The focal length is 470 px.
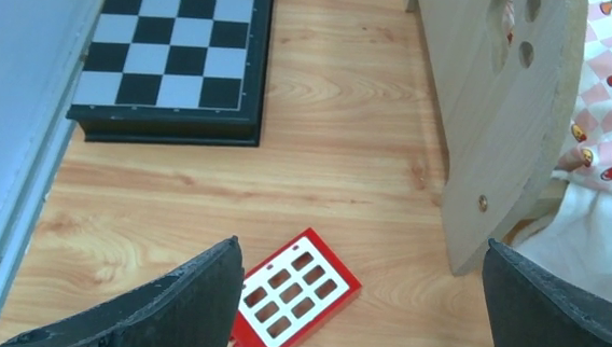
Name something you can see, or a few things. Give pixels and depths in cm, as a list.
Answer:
- pet bed (495, 147): 28.7 cm

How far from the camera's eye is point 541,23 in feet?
0.749

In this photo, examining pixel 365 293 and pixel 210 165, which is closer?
pixel 365 293

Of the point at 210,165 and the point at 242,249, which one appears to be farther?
the point at 210,165

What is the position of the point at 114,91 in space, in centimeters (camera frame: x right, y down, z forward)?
(-16.6, -7.2, 43.6)

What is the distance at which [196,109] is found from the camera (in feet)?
1.398

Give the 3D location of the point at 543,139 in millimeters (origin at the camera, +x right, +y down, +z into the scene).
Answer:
(122, -18, 227)

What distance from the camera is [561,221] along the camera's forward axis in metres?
0.289

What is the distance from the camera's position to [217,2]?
0.491 meters

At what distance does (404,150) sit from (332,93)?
97mm

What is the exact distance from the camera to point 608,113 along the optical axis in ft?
0.900

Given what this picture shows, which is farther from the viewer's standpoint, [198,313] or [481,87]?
[481,87]

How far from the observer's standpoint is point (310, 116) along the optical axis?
468 millimetres

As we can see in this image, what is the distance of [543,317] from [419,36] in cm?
47.4

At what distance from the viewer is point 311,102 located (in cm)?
47.6

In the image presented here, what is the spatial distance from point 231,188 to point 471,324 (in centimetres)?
23.9

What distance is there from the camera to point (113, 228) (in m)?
0.413

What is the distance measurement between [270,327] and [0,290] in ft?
0.787
